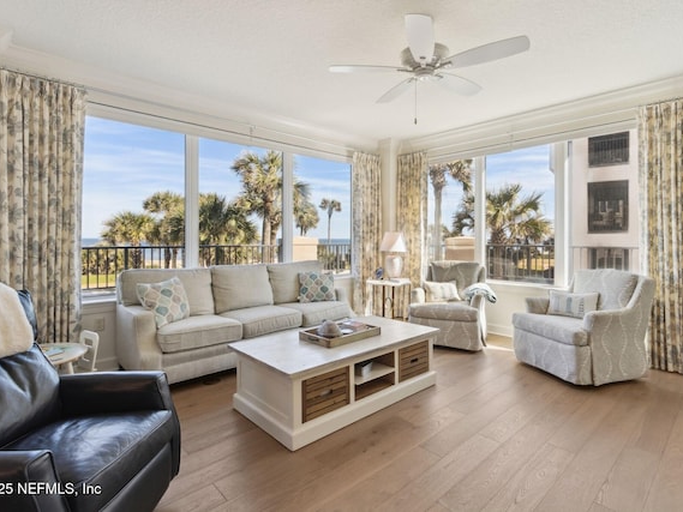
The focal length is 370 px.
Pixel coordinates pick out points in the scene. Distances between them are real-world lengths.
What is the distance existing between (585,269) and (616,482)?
2.70m

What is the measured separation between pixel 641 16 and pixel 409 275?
367 centimetres

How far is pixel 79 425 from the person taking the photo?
1.56 m

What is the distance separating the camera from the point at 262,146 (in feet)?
14.7

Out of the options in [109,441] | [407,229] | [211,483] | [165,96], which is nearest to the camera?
[109,441]

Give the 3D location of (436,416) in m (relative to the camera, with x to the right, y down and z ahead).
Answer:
(0.63, 1.07, 2.45)

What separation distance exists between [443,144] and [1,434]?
16.6ft

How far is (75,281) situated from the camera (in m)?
3.15

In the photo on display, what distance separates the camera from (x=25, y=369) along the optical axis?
167cm

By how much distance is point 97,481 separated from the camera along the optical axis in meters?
1.22

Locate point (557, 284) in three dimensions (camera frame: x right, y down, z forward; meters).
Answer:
(2.50, 0.33, 4.20)

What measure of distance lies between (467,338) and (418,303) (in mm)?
681

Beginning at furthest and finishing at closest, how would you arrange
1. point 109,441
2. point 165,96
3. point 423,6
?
point 165,96 > point 423,6 > point 109,441

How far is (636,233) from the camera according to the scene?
12.2 feet

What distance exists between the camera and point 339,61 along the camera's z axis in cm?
304

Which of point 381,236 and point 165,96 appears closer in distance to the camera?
point 165,96

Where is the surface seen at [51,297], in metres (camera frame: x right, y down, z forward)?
(-2.31, 0.33, 3.04)

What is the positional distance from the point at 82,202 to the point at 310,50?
2320mm

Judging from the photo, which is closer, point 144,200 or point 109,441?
point 109,441

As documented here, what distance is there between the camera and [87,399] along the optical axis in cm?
170

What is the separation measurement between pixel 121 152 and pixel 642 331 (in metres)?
4.94

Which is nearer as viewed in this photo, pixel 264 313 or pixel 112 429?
pixel 112 429

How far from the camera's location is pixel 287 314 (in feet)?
12.0
